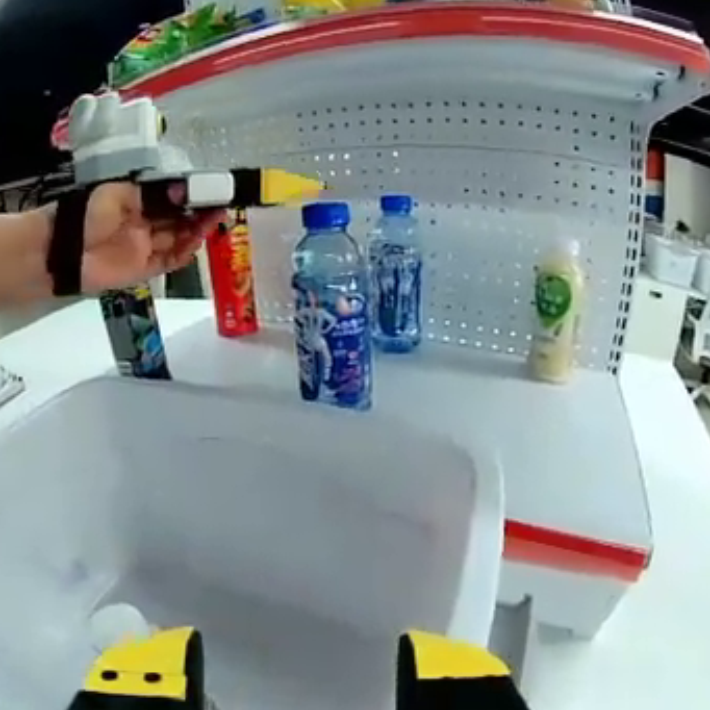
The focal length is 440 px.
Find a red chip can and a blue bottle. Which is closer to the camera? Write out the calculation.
Red chip can: at (227, 244), depth ≈ 60.2 cm
Blue bottle: at (334, 340), depth ≈ 37.4 cm
Compare the depths: 37.4 < 60.2
Closer: blue bottle
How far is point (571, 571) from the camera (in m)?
0.273
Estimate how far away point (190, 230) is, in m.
0.324
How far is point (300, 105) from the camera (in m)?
0.519
